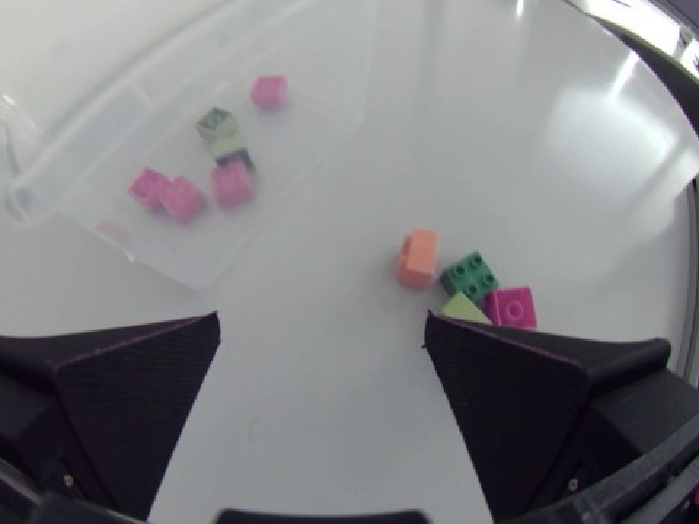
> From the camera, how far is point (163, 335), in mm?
Approx. 69 mm
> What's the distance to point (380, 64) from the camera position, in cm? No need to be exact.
Approx. 35 cm
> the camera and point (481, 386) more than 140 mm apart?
No
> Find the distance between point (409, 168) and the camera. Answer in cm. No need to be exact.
Approx. 28 cm
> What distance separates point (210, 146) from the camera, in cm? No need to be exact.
Approx. 16 cm
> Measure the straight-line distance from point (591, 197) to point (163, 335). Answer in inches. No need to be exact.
Approx. 14 in
